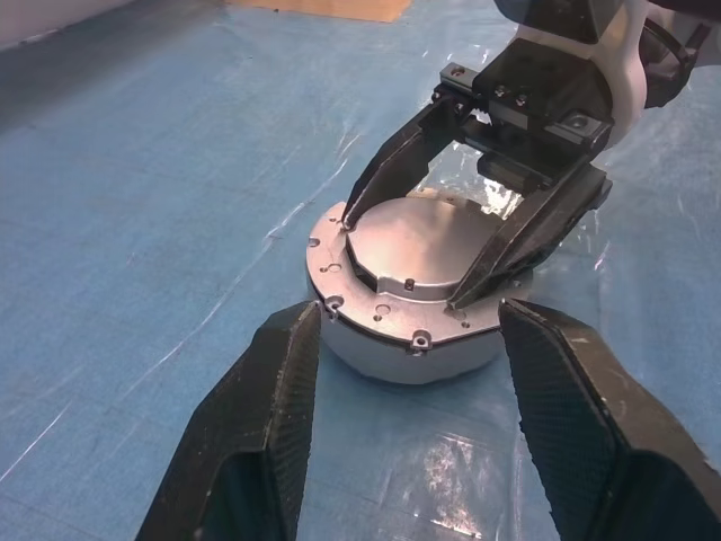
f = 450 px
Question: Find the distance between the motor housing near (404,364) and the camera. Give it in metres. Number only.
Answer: 0.160

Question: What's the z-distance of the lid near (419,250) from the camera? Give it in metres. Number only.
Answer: 0.174

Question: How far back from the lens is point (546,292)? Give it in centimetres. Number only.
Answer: 21.4

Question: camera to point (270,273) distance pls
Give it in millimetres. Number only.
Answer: 229

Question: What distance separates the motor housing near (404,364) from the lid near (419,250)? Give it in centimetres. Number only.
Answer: 4.5

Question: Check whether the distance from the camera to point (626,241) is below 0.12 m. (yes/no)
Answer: No

